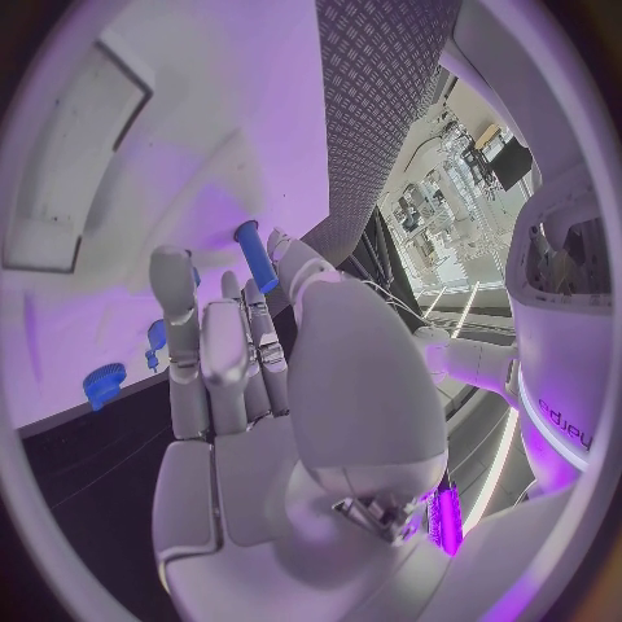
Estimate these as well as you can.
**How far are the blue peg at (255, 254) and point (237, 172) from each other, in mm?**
Estimated: 47mm.

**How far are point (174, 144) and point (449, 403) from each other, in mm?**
Estimated: 4670mm.

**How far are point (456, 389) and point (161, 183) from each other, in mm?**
Estimated: 4718mm.

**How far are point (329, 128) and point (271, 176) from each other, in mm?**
Estimated: 51mm.

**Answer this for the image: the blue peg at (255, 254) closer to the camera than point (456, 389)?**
Yes

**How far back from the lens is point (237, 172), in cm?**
Roughly 8.4cm.

